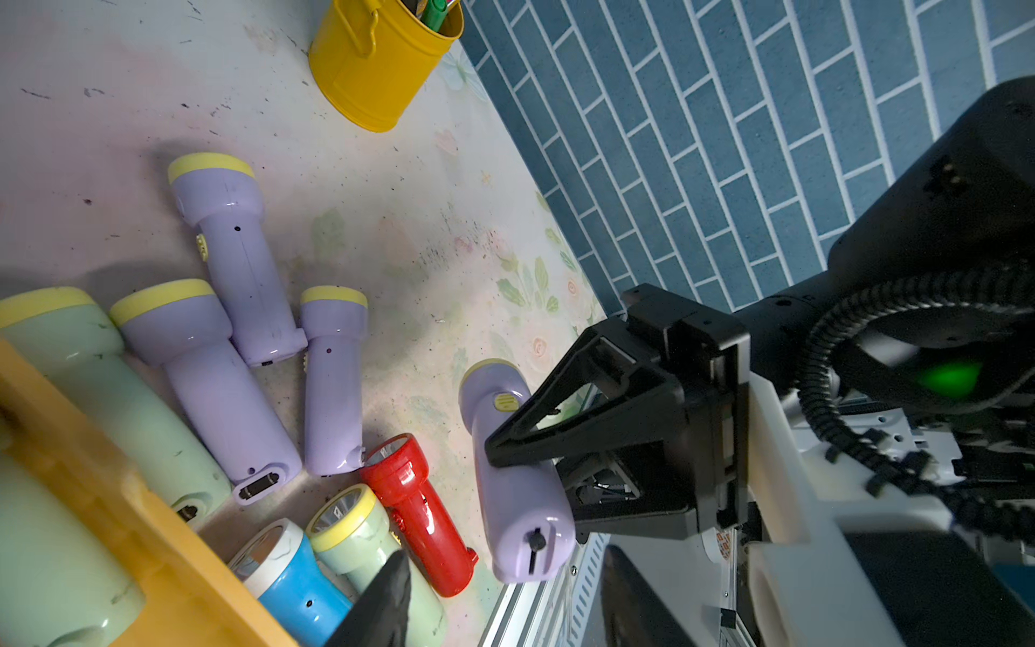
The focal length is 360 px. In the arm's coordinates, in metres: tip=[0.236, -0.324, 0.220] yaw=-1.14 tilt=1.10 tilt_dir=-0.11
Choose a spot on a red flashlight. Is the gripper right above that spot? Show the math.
Red flashlight: pixel (393, 473)
Spot straight below the gripper: (291, 531)
Offset right in the picture ≈ 0.058 m
Offset up in the picture ≈ 0.033 m
Picture right, in the arm's axes = (cos(yaw), sin(yaw)) = (cos(-1.14), sin(-1.14)) = (0.418, -0.909)
Picture up, in the arm's axes = (-sin(yaw), cos(yaw)) = (0.909, 0.418)
Move = offset right · picture right + offset up · picture up = 0.058 · (0.418, -0.909) + 0.033 · (0.909, 0.418) = (0.054, -0.039) m
Target = tip + move = (0.236, -0.324) + (0.054, -0.039) = (0.290, -0.363) m
Length of the move = √(0.054² + (-0.039)²) = 0.067 m
Lined up (within 0.02 m)? 0.067 ≥ 0.02, so no
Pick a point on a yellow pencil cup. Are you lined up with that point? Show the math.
Yellow pencil cup: pixel (375, 52)
Spot straight below the gripper: (291, 531)
Offset right in the picture ≈ -0.020 m, after correcting for the viewing angle (in raw pixels, the point is right of the landing spot)
Offset up in the picture ≈ 0.332 m
Picture right, in the arm's axes = (cos(yaw), sin(yaw)) = (cos(-1.14), sin(-1.14)) = (0.418, -0.909)
Picture up, in the arm's axes = (-sin(yaw), cos(yaw)) = (0.909, 0.418)
Move = offset right · picture right + offset up · picture up = -0.020 · (0.418, -0.909) + 0.332 · (0.909, 0.418) = (0.293, 0.157) m
Target = tip + move = (0.236, -0.324) + (0.293, 0.157) = (0.529, -0.167) m
Length of the move = √(0.293² + 0.157²) = 0.332 m
Lined up (within 0.02 m)? 0.332 ≥ 0.02, so no
